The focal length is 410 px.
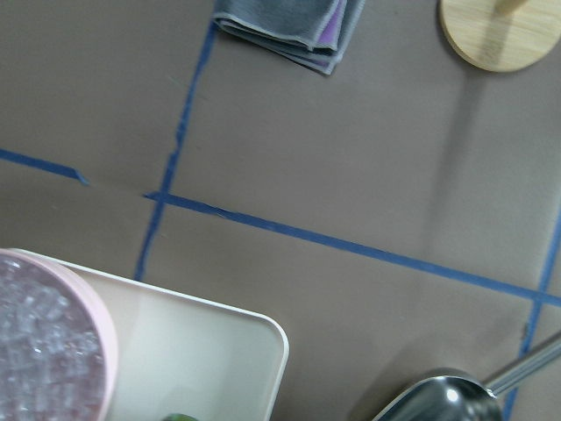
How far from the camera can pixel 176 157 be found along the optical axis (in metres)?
0.411

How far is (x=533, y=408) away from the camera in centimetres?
42.1

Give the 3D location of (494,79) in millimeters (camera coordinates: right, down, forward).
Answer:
(221, -135, 419)

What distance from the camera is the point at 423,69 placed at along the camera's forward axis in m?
0.417

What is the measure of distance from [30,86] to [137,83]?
10.7cm

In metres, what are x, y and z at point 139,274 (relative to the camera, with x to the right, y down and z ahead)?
(-0.143, 0.066, 0.410)

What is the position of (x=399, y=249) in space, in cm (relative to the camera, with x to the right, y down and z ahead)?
(12.1, 4.1, 41.7)

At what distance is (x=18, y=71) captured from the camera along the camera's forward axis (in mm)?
406

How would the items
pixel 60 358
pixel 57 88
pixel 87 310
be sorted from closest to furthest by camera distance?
pixel 87 310
pixel 60 358
pixel 57 88

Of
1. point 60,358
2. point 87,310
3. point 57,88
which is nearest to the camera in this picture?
point 87,310

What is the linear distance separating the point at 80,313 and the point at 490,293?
0.397m

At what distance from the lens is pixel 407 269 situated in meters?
0.417

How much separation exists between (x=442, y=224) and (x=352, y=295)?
11.7cm

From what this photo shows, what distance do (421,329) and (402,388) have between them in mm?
63

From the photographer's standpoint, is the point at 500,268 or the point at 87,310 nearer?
the point at 87,310

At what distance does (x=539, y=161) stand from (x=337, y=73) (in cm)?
22.9

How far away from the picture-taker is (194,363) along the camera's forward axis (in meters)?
0.409

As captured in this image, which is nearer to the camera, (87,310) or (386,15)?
(87,310)

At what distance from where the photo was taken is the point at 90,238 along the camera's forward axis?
1.341 feet

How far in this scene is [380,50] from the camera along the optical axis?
1.364 ft

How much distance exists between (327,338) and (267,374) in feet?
0.232

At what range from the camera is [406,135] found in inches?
16.40
